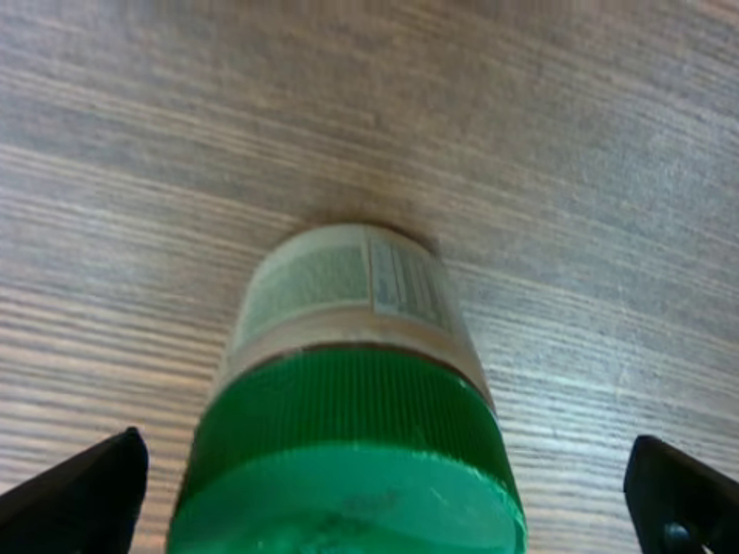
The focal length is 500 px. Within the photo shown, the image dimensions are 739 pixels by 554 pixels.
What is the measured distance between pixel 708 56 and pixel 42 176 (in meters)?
0.181

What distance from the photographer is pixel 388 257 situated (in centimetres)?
13.0

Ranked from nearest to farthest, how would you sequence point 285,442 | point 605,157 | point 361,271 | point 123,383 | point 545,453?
point 285,442
point 361,271
point 605,157
point 123,383
point 545,453

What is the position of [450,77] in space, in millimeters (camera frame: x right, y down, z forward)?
(21, -52, 128)

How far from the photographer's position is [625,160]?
0.141 meters

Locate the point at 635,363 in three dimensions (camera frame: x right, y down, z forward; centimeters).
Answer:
(9.8, 3.2, 18.0)

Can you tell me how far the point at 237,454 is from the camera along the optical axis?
79mm

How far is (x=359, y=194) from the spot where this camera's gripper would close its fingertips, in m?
0.076

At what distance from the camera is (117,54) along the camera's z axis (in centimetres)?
12.4

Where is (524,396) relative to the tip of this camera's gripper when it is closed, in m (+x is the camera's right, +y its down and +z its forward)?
(0.055, 0.010, 0.091)

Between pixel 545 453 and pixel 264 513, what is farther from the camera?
pixel 545 453

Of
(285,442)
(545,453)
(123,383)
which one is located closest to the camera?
(285,442)

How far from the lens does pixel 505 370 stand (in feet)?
0.586

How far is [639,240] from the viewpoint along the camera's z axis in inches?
6.06

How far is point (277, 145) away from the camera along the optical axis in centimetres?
13.6

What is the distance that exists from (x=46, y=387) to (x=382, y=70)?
0.506 feet

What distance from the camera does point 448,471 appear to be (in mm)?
79

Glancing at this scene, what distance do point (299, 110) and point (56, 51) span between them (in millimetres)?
60

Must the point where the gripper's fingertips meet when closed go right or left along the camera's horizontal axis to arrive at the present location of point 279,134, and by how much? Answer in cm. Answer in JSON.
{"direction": "left", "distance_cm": 2.7}

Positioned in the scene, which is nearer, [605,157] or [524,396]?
[605,157]

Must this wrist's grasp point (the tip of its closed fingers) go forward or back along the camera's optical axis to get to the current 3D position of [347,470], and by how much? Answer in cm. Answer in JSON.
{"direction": "back", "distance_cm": 1.9}

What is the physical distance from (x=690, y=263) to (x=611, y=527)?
0.468 feet

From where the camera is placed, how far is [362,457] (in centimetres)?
7.6

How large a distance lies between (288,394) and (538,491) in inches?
6.81

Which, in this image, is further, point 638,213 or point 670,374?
point 670,374

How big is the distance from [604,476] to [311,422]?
0.604 ft

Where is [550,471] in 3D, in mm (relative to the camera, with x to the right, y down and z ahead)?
(77, 83, 208)
